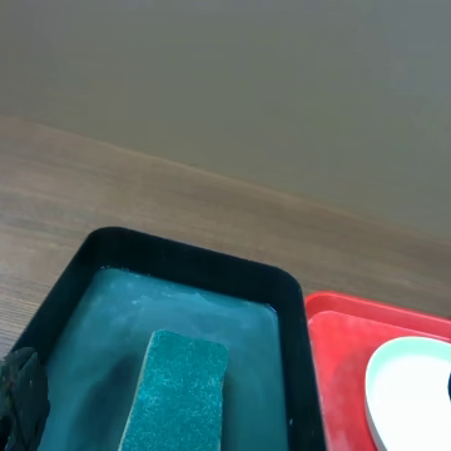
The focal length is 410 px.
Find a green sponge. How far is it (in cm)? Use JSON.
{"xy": [174, 424], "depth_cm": 22.6}
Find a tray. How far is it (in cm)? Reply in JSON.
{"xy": [355, 323], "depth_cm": 39.5}
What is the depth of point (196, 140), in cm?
59.1
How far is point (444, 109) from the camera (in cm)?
55.7
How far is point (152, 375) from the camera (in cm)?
24.9
